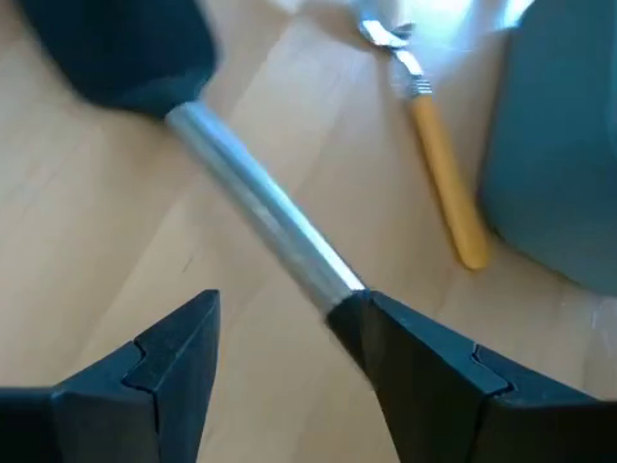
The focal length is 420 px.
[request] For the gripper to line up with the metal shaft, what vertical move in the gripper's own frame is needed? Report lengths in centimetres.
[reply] up by 1.6
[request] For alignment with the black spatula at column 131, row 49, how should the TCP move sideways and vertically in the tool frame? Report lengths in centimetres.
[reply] left by 6.3 and up by 7.0
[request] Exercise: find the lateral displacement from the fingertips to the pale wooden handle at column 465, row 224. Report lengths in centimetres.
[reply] right by 10.2
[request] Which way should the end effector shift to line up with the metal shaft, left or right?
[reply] left
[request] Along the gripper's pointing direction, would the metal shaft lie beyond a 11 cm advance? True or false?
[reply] False.
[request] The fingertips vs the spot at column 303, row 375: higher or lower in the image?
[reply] Higher.
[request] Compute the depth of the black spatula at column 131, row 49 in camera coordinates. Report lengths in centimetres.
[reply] 18.1
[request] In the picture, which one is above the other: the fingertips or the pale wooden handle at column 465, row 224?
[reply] The pale wooden handle at column 465, row 224.
